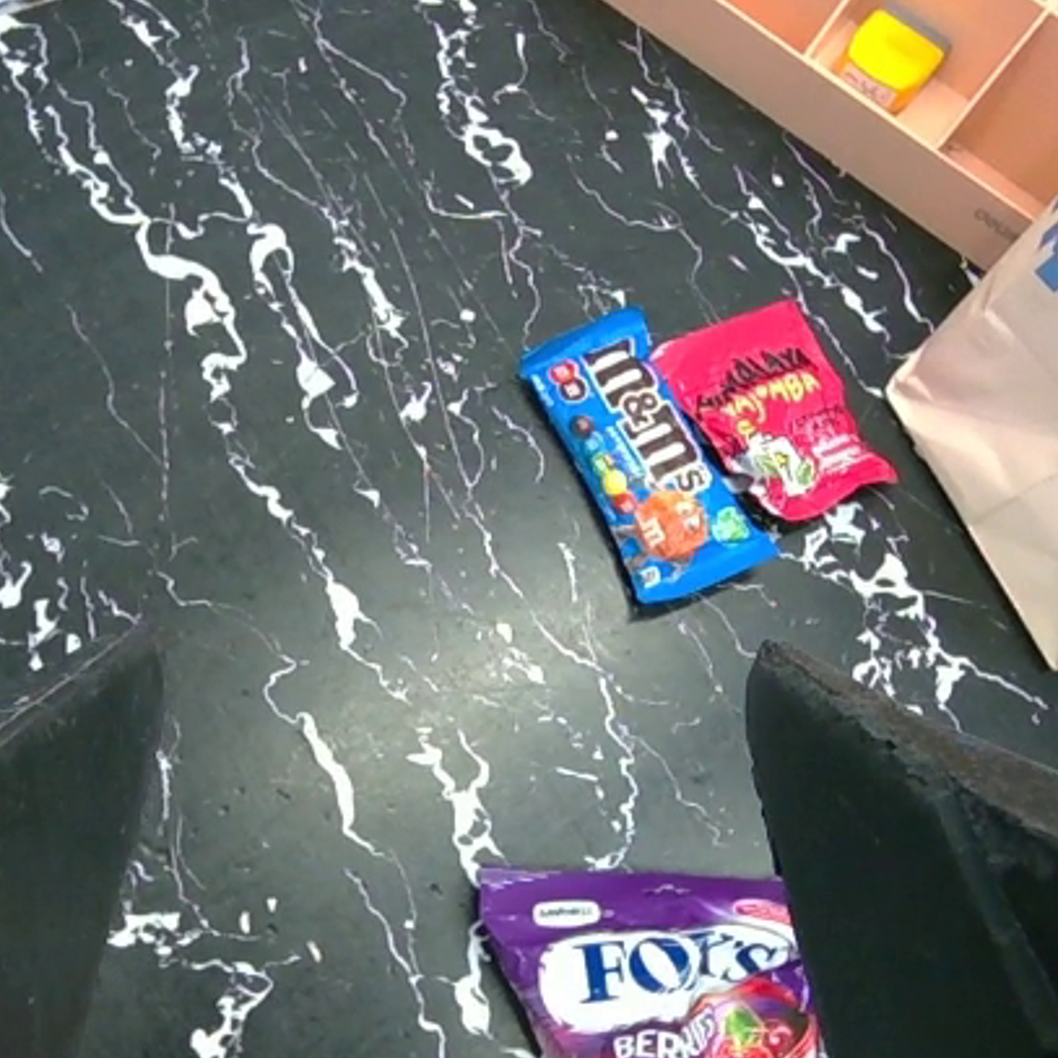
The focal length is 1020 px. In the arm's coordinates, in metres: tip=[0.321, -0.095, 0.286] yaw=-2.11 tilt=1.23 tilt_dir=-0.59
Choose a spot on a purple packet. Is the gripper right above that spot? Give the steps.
Purple packet: at (664, 991)
Where the gripper would land: (359, 821)
Offset right in the image ≈ 0.104 m
Offset up in the image ≈ -0.060 m
Image right, in the arm's axes = (cos(yaw), sin(yaw)) = (cos(-2.11), sin(-2.11)) = (-0.513, -0.858)
Image up, in the arm's axes = (-sin(yaw), cos(yaw)) = (0.858, -0.513)
Move = offset right · image right + offset up · image up = 0.104 · (-0.513, -0.858) + (-0.060) · (0.858, -0.513) = (-0.105, -0.058) m
Goal = tip + move = (0.321, -0.095) + (-0.105, -0.058) = (0.216, -0.153) m
Distance to move = √((-0.105)² + (-0.058)²) = 0.120 m
Lined up (within 0.02 m)? 0.120 ≥ 0.02, so no
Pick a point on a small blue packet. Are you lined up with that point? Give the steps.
Small blue packet: at (679, 526)
Where the gripper would land: (359, 821)
Offset right in the image ≈ 0.132 m
Offset up in the image ≈ 0.122 m
Image right, in the arm's axes = (cos(yaw), sin(yaw)) = (cos(-2.11), sin(-2.11)) = (-0.513, -0.858)
Image up, in the arm's axes = (-sin(yaw), cos(yaw)) = (0.858, -0.513)
Move = offset right · image right + offset up · image up = 0.132 · (-0.513, -0.858) + 0.122 · (0.858, -0.513) = (0.037, -0.176) m
Goal = tip + move = (0.321, -0.095) + (0.037, -0.176) = (0.358, -0.271) m
Distance to move = √(0.037² + (-0.176)²) = 0.180 m
Lined up (within 0.02 m)? 0.180 ≥ 0.02, so no
